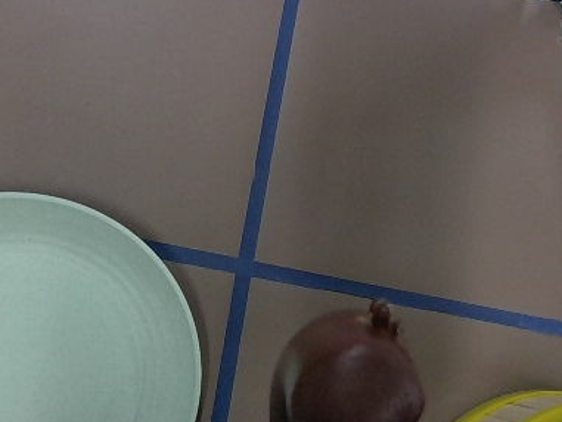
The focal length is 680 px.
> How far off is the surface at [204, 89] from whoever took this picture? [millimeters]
approximately 435mm
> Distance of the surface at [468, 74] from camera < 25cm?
no
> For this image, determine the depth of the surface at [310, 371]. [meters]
approximately 0.150m
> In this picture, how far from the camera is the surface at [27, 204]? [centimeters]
approximately 37.5cm
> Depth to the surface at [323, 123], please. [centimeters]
approximately 45.1cm
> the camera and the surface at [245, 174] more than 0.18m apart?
yes
